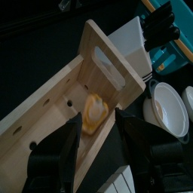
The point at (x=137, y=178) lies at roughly 10.0 centimeters from the camera.
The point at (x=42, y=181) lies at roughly 6.7 centimeters from the camera.
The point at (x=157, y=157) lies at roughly 7.1 centimeters from the camera.
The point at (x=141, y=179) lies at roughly 9.9 centimeters from the camera.
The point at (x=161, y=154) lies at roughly 7.1 centimeters from the camera.
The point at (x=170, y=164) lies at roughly 7.2 centimeters from the camera.
